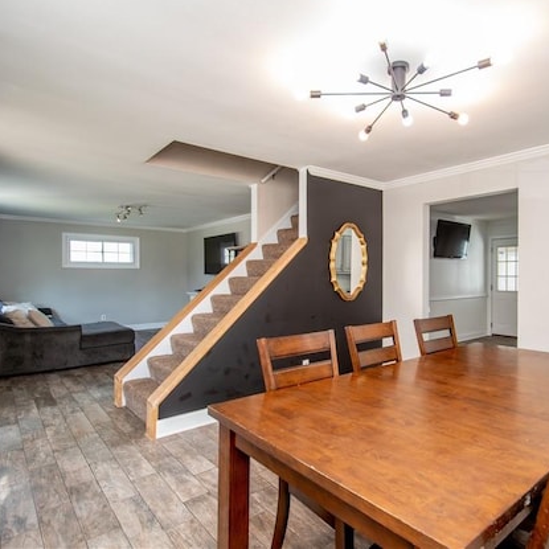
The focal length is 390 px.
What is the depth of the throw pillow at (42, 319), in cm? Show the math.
Endpoints: (30, 309), (51, 327)
Actual size ≈ 37.1 cm
Size in pixels = √((51 − 30)² + (327 − 309)²) = 28 px
Depth = focal length × actual size / size in pixels = 390 × 37.1 / 28 = 516.8 cm
